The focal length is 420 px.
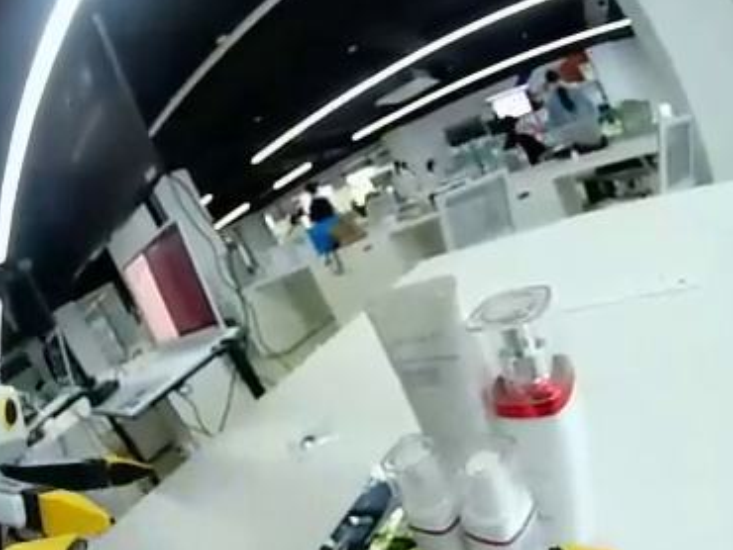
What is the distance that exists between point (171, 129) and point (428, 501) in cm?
467.6

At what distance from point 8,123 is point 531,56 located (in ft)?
19.491

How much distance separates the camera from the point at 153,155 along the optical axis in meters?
0.573

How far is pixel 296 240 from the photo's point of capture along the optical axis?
3495 millimetres

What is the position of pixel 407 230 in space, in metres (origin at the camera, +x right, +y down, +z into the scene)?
(0.271, -0.297, 2.756)

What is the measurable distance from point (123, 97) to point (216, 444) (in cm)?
59.7

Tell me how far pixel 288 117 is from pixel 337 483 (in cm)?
516.1

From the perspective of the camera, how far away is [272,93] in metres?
4.275

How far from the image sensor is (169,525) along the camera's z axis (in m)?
0.409

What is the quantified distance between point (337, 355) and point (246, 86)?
12.850 ft

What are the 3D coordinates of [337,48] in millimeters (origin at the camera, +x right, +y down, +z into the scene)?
(-202, -2382, 3906)

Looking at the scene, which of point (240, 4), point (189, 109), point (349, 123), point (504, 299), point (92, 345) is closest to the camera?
point (504, 299)

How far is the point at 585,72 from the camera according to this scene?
4646mm

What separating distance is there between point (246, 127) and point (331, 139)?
4.165ft

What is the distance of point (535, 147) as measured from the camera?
3.684m

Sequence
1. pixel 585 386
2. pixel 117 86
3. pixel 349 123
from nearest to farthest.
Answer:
pixel 585 386, pixel 117 86, pixel 349 123

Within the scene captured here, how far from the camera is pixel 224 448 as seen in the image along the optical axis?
58.3 cm

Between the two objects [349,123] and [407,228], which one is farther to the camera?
[349,123]

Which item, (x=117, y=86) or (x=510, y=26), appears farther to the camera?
(x=510, y=26)

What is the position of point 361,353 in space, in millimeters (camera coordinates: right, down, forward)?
(-8, 139, 738)

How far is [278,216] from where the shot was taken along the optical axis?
5.413m

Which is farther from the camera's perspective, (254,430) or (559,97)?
(559,97)

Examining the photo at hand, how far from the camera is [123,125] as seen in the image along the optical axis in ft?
1.884
